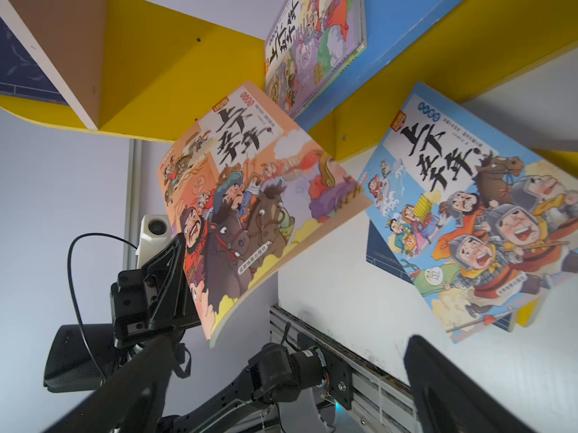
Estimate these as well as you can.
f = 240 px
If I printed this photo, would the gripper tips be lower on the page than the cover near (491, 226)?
yes
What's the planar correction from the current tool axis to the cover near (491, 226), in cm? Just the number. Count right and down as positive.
[19.3, 2.5]
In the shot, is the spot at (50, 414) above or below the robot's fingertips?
below
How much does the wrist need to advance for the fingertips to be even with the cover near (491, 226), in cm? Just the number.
13.9
